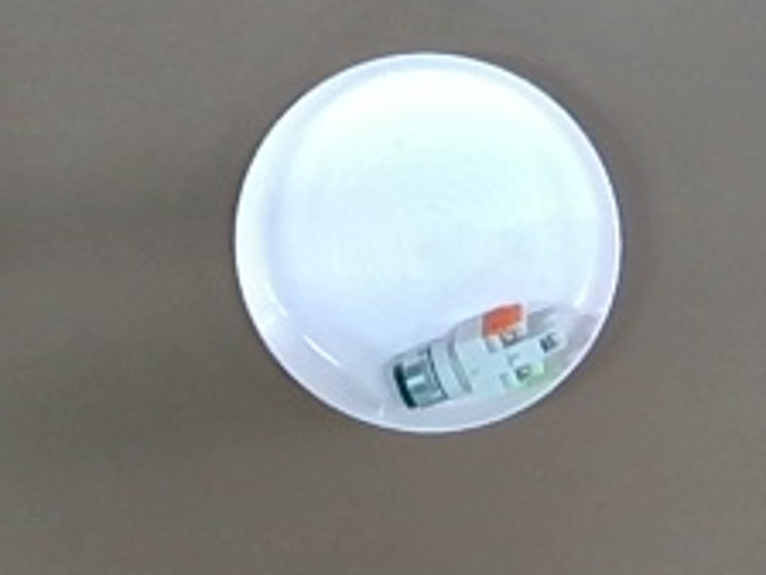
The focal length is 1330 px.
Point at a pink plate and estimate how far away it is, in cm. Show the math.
Location: (425, 234)
Opposite edges: (234, 243), (620, 243)
Size in the image = 620 − 234 = 386 px
Physical size ≈ 18.5 cm
Distance = focal length × physical size / size in the image = 1330 × 18.5 / 386 = 63.7 cm
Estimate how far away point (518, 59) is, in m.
0.637
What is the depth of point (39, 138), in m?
0.647
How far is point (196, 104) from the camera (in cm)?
64.3
